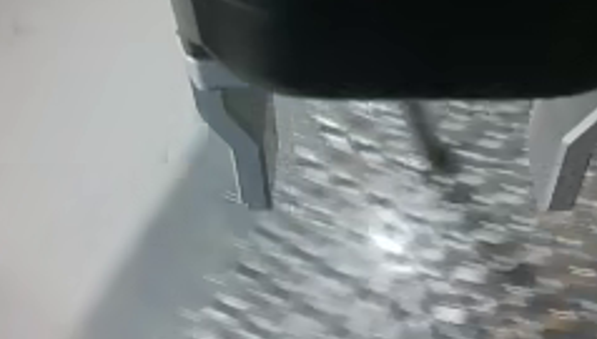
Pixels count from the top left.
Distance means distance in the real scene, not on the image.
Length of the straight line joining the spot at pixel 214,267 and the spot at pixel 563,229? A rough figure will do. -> 16 cm
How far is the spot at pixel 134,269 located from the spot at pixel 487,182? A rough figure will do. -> 18 cm
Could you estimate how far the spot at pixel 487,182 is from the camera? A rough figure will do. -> 34 cm
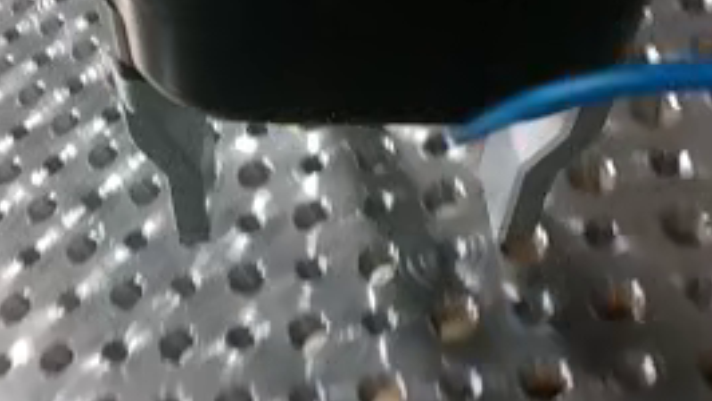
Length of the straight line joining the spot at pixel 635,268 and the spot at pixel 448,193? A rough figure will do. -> 4 cm
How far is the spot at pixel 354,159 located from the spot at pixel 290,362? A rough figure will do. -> 5 cm
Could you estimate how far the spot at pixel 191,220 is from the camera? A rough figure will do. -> 16 cm
